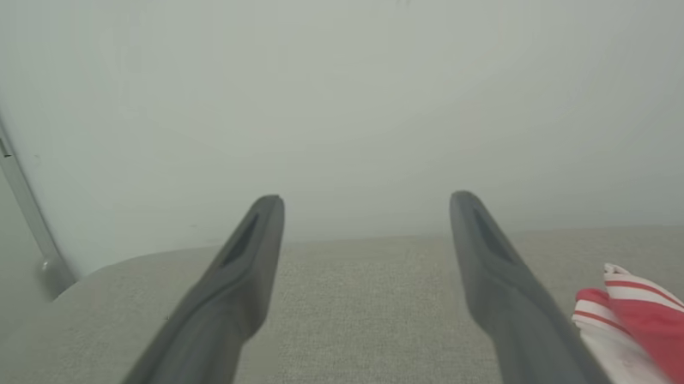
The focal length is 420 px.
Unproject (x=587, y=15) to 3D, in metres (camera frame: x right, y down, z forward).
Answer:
(0.314, -0.228, 0.494)

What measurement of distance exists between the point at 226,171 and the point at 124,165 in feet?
0.560

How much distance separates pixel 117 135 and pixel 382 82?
42.5cm

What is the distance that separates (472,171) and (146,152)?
508 millimetres

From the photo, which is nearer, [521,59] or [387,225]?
[521,59]

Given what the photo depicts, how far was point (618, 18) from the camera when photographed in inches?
19.25

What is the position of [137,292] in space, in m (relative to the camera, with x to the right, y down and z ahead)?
(-0.207, 0.102, 0.450)

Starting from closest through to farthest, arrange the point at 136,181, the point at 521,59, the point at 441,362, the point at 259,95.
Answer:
the point at 441,362 → the point at 521,59 → the point at 259,95 → the point at 136,181

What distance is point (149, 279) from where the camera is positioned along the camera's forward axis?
0.475 m

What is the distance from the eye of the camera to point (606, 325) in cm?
28.1

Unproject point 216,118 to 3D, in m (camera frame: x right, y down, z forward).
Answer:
(-0.186, -0.111, 0.642)

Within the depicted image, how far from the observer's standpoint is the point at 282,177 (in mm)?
662

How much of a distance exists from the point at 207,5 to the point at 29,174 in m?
0.445

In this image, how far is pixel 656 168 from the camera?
0.553 metres

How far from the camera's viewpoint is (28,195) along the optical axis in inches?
29.79

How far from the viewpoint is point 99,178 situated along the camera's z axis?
2.377 ft

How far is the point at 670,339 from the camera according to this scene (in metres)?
0.218

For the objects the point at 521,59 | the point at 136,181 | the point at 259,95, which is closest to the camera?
the point at 521,59

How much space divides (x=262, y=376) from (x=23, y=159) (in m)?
0.665

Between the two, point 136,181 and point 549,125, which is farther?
point 136,181

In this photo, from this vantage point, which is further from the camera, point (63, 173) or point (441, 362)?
point (63, 173)

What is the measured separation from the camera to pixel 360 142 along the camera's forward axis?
616mm

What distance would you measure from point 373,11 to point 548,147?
0.310 meters
